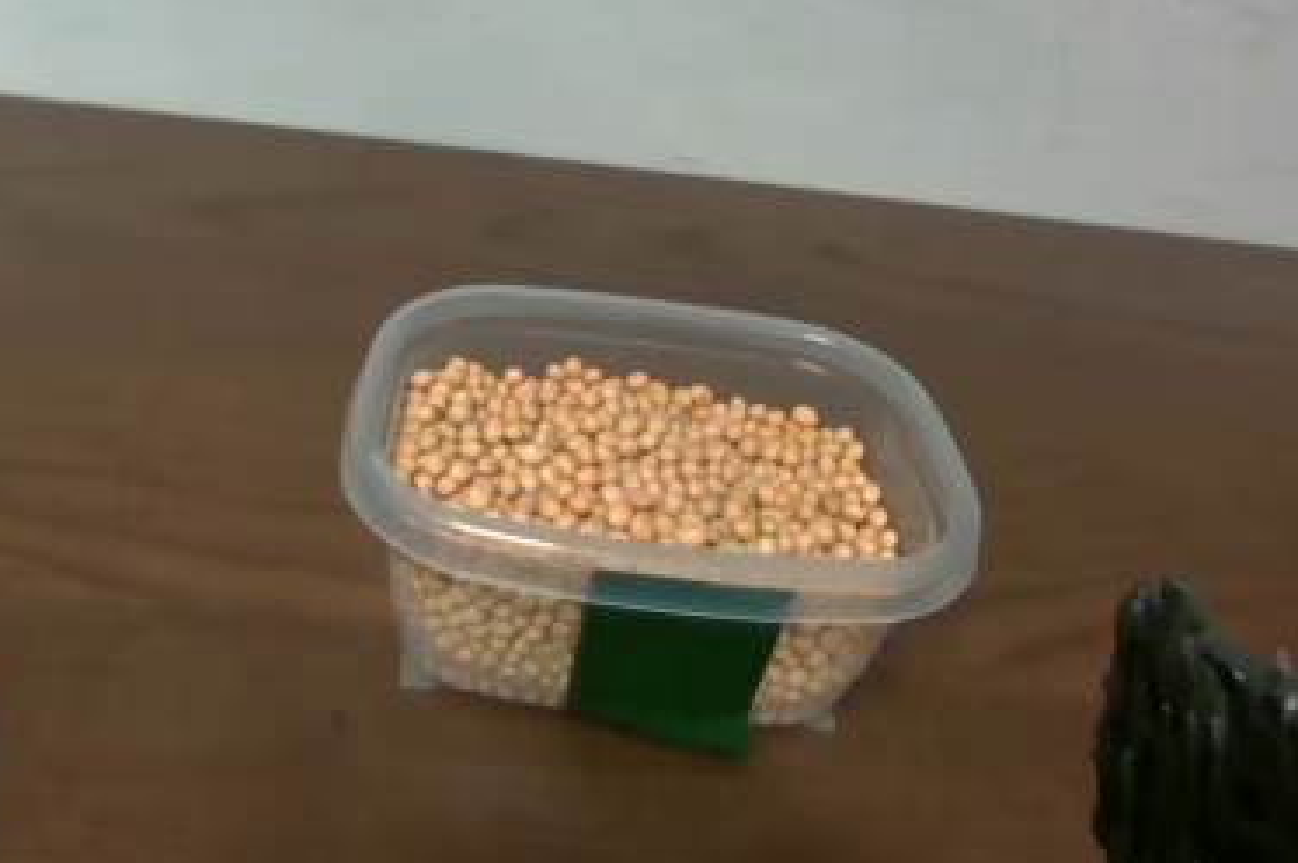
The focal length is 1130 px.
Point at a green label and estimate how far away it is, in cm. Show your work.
Position in the image: (669, 666)
Edges: (581, 633), (760, 675)
Apparent size = √((760 − 581)² + (675 − 633)²) = 184 px
Actual size ≈ 4.6 cm
Distance = focal length × actual size ÷ apparent size = 1130 × 4.6 ÷ 184 = 28.2 cm
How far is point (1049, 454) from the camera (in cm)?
44.3
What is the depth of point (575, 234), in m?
0.549
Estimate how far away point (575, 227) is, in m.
0.553
